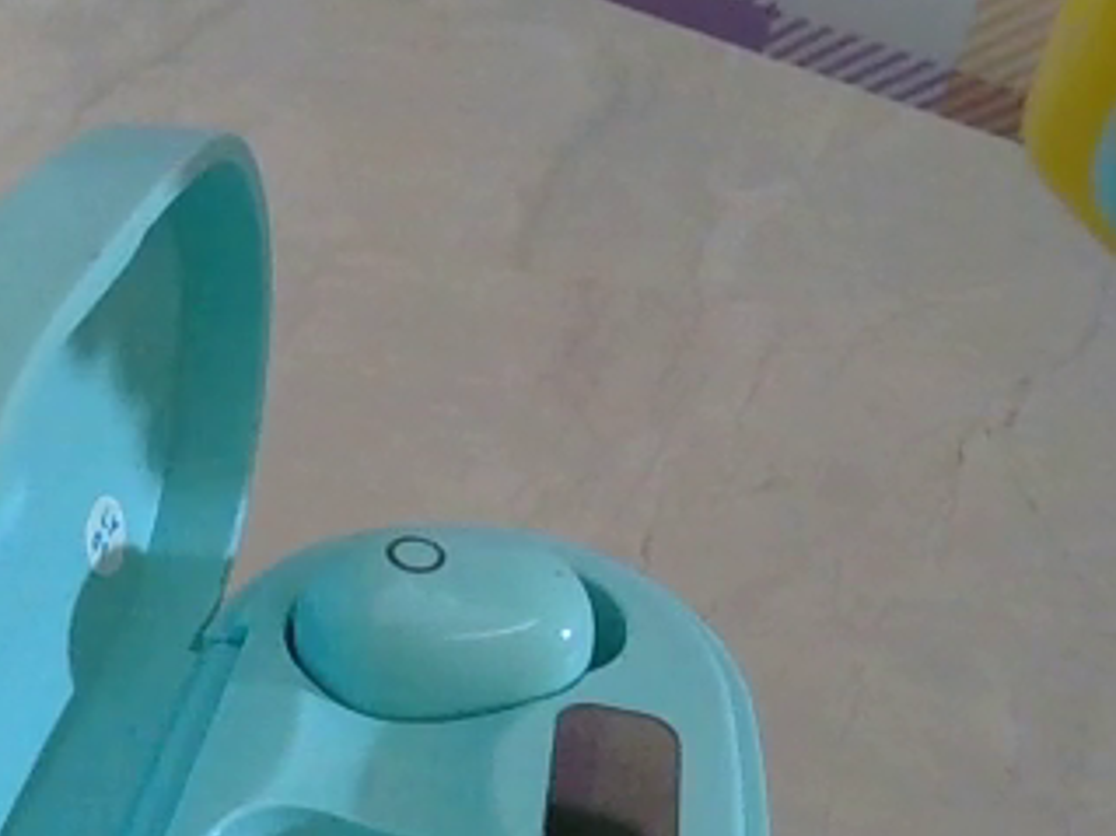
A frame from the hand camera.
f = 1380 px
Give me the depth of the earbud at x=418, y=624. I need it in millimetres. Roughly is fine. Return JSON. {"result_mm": 92}
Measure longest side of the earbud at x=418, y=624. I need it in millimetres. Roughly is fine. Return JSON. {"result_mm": 21}
